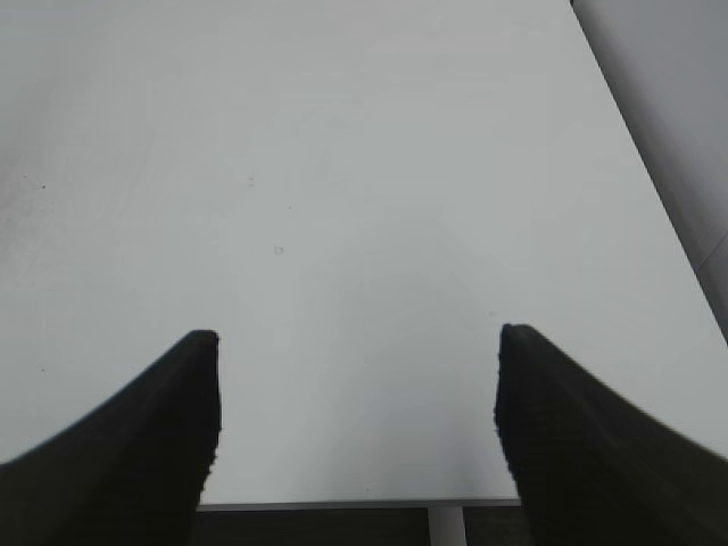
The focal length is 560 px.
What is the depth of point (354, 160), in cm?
51.8
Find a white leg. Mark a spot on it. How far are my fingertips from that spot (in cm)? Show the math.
Where the fingertips would meet: at (361, 370), depth ≈ 12.1 cm
White leg: at (446, 527), depth ≈ 35.8 cm
Ahead = object depth - fingertip depth = 35.8 - 12.1 = 23.7 cm
Right of the fingertips ≈ 5.2 cm
Down from the fingertips ≈ 14.9 cm
Straight-line distance = √(ahead² + right² + down²) = √(23.7² + 5.2² + 14.9²) = 28.5 cm
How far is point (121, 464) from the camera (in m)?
0.074
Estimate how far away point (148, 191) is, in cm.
50.0
